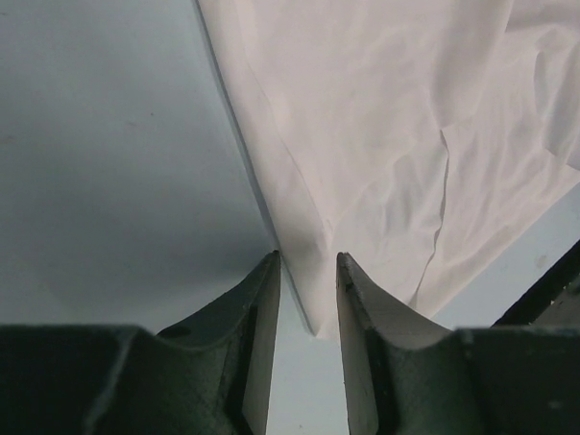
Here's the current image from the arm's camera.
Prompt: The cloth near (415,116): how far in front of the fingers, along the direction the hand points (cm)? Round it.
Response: Close to 6 cm.

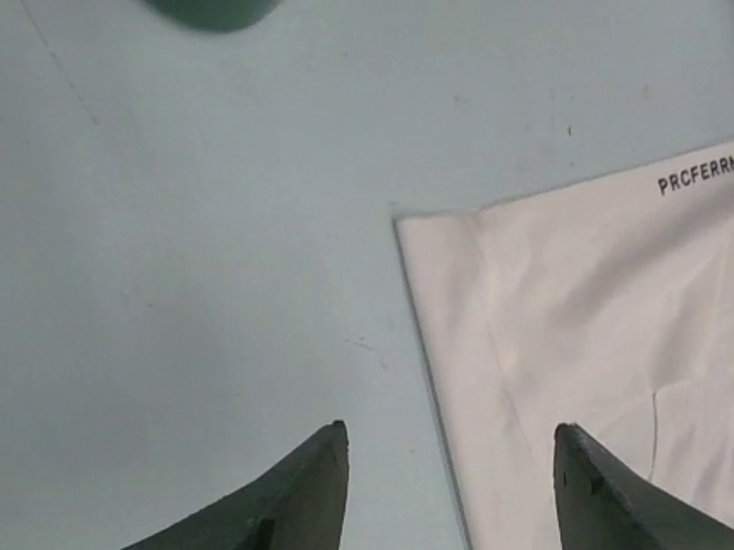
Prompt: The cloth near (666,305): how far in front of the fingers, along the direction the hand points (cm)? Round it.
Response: Close to 14 cm.

